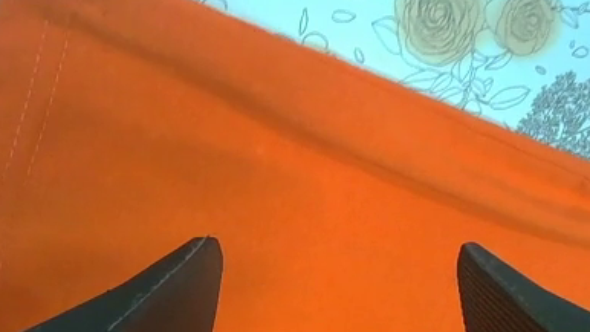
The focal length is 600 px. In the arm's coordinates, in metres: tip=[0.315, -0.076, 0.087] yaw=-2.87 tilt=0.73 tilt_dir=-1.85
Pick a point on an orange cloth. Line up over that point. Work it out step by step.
Orange cloth: pixel (145, 121)
Going straight down, the gripper lands at: (250, 182)
Offset right in the picture ≈ -0.034 m
Offset up in the picture ≈ 0.024 m
Picture right, in the arm's axes = (cos(yaw), sin(yaw)) = (cos(-2.87), sin(-2.87)) = (-0.963, -0.268)
Picture up, in the arm's axes = (-sin(yaw), cos(yaw)) = (0.268, -0.963)
Move = offset right × picture right + offset up × picture up = -0.034 × (-0.963, -0.268) + 0.024 × (0.268, -0.963) = (0.039, -0.014) m
Goal = tip + move = (0.315, -0.076) + (0.039, -0.014) = (0.354, -0.090) m
Length of the move = √(0.039² + (-0.014)²) = 0.041 m
Lined up before moving (within 0.02 m)? 0.041 ≥ 0.02, so no
